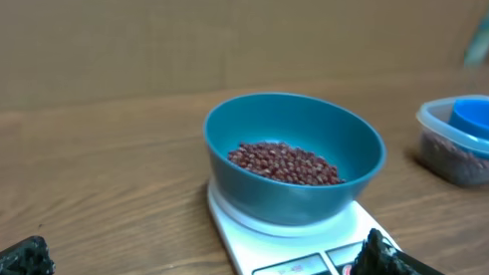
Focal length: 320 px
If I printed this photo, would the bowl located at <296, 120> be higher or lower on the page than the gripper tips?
Higher

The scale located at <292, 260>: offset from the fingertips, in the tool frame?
7.2 centimeters right; 14.6 centimeters down; 13.8 centimeters forward

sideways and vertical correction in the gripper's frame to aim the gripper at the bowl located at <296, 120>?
10.1 centimeters right; 7.4 centimeters down

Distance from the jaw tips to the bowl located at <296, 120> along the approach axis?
Approximately 28.6 centimeters

